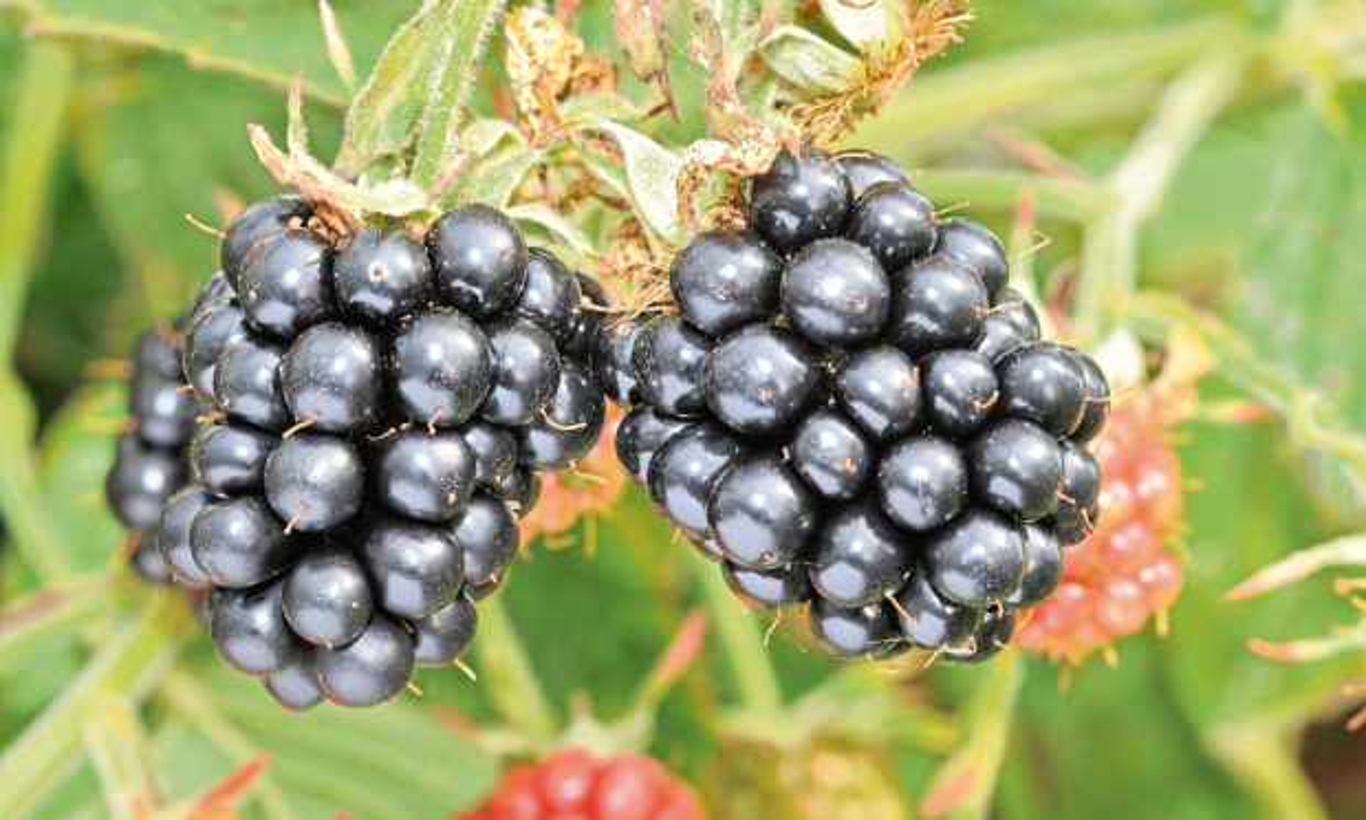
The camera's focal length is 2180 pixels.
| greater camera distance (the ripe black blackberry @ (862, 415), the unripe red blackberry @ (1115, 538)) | unripe red blackberry |
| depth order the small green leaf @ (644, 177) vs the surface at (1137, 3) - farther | surface at (1137, 3) |
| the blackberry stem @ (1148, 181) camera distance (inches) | 5.5 |
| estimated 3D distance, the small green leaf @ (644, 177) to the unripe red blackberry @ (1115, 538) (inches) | 1.4 |
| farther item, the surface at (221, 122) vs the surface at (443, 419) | surface at (221, 122) |
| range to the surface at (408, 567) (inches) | 4.0 |
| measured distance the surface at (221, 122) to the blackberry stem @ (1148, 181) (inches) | 2.8 |
